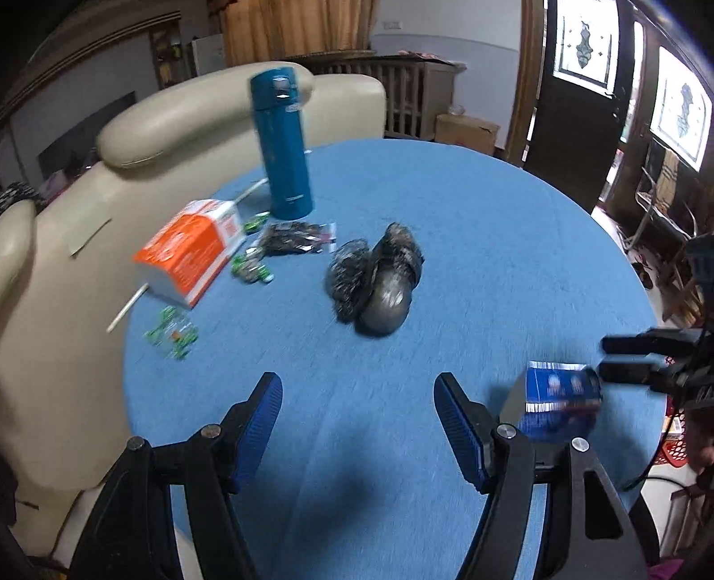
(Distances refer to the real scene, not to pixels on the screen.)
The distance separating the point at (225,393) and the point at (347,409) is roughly eleven centimetres.
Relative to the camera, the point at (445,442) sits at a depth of eighteen centimetres.
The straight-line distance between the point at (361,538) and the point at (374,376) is fourteen centimetres.
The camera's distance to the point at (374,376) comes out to twenty-three centimetres.
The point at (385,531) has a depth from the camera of fourteen centimetres.
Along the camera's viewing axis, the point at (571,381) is fifteen centimetres out.
